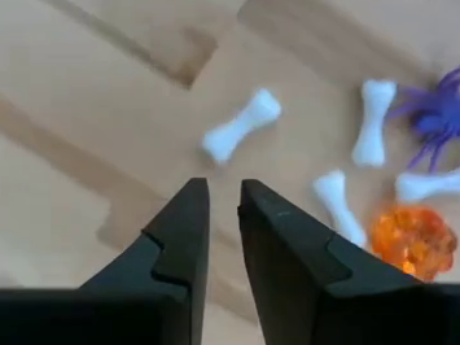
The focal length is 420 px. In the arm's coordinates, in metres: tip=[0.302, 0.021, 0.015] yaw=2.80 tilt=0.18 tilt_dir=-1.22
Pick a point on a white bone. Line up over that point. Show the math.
White bone: pixel (261, 113)
Where the gripper would land: (233, 175)
Offset right in the picture ≈ 0.007 m
Offset up in the picture ≈ 0.019 m
Picture right, in the arm's axes = (cos(yaw), sin(yaw)) = (cos(2.80), sin(2.80)) = (-0.942, 0.335)
Picture up, in the arm's axes = (-sin(yaw), cos(yaw)) = (-0.335, -0.942)
Move = offset right × picture right + offset up × picture up = 0.007 × (-0.942, 0.335) + 0.019 × (-0.335, -0.942) = (-0.013, -0.016) m
Target = tip + move = (0.302, 0.021) + (-0.013, -0.016) = (0.289, 0.005) m
Distance to move = √((-0.013)² + (-0.016)²) = 0.021 m
Lined up to begin with (within 0.02 m)? 0.021 ≥ 0.02, so no
